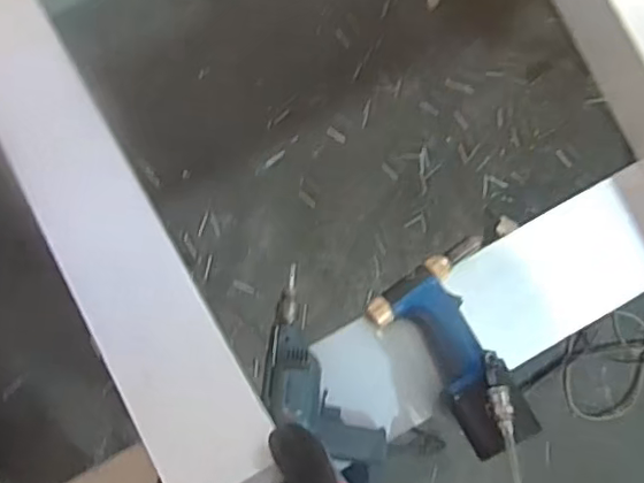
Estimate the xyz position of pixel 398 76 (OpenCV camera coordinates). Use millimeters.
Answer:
(167, -366, 1536)

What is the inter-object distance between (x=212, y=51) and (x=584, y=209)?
0.954 m

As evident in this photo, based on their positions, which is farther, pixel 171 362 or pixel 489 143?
pixel 489 143

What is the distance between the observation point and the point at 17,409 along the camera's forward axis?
52.28 inches

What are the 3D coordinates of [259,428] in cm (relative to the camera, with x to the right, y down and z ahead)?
(-5.2, 15.2, 53.2)

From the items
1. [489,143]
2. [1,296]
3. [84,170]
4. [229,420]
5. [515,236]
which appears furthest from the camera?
[489,143]

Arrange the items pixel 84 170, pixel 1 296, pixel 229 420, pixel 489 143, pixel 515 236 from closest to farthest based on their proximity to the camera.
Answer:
1. pixel 229 420
2. pixel 84 170
3. pixel 515 236
4. pixel 1 296
5. pixel 489 143

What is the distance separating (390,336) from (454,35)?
0.962 meters

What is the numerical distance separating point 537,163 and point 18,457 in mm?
1270

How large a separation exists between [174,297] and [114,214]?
0.324 ft

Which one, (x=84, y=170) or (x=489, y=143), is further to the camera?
(x=489, y=143)

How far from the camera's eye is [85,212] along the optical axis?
23.85 inches

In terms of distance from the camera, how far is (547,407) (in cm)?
142.4

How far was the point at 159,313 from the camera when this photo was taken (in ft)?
1.894

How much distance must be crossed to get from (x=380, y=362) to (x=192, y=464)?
336mm

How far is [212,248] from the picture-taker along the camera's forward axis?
143.1 centimetres

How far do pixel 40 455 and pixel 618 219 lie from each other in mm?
1167

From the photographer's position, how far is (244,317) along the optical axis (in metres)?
1.403

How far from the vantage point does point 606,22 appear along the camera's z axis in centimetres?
86.5

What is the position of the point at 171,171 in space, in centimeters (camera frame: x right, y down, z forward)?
(-32.9, -14.8, 145.0)

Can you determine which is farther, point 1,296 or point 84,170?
point 1,296

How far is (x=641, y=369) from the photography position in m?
1.466

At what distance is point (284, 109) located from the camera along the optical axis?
1510mm
